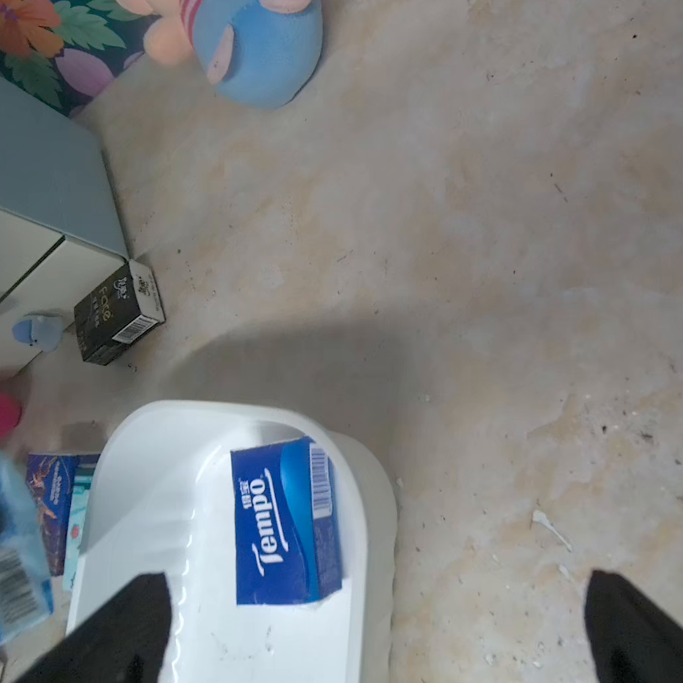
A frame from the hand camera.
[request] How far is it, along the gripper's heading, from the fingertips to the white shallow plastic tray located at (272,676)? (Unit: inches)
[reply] 3.2 in
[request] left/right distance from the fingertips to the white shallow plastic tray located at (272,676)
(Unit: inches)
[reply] 1.9 in left
